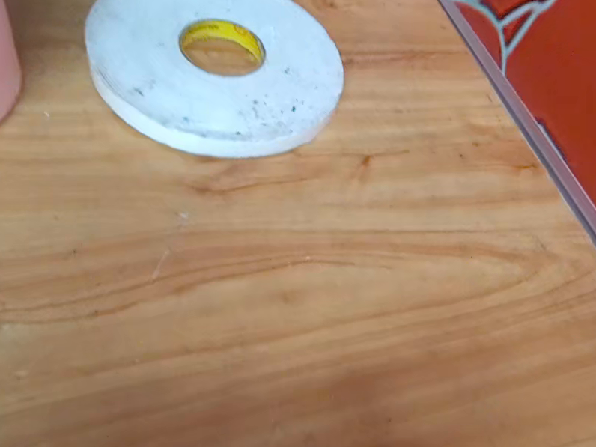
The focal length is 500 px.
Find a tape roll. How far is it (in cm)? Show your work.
Pixel: (258, 113)
Edge pixels: (87, 48), (342, 80)
Size in pixels = sqrt((342 - 87)^2 + (80 - 48)^2) = 257 px
Real size ≈ 12.0 cm
Depth = focal length * real size / size in pixels = 500 * 12.0 / 257 = 23.3 cm
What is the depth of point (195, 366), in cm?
16.3
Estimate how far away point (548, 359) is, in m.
0.20
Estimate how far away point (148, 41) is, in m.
0.24
